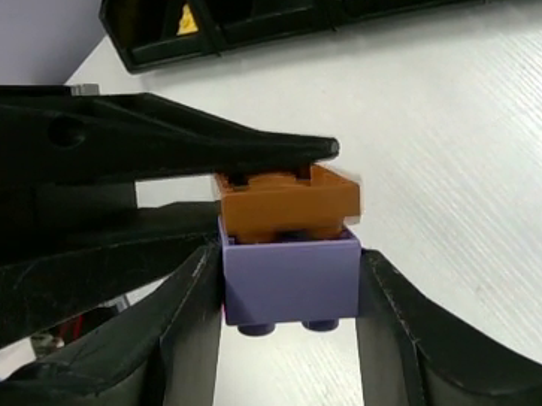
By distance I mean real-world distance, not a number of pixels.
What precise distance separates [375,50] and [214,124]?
12.30 inches

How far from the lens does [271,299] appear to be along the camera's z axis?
13.7 centimetres

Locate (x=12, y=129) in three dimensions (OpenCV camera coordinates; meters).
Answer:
(-0.061, -0.018, 0.141)

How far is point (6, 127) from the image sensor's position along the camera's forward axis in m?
0.140

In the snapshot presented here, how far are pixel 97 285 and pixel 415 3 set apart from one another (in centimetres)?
35.6

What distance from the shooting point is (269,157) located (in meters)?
0.168

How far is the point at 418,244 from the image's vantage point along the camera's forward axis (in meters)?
0.417

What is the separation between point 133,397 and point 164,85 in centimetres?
56.7

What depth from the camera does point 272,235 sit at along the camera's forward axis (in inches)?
5.59

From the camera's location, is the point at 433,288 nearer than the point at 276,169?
No

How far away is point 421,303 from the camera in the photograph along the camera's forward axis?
0.103 metres

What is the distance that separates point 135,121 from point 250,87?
38.5cm

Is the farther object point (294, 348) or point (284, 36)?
point (284, 36)

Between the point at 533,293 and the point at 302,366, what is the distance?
0.174 m

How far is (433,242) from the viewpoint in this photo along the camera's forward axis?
411mm

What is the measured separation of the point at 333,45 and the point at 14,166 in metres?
0.398

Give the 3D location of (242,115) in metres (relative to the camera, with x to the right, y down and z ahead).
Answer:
(-0.026, -0.080, 0.540)

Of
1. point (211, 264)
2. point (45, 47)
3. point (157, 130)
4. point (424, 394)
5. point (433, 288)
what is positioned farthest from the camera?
point (45, 47)

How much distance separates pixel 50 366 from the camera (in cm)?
7.8

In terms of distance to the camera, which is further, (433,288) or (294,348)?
(294,348)

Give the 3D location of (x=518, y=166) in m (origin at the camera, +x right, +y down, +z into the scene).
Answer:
(0.167, -0.025, 0.389)

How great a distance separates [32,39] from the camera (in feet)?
2.274

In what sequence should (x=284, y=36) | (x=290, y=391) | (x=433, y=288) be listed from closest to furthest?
1. (x=433, y=288)
2. (x=290, y=391)
3. (x=284, y=36)
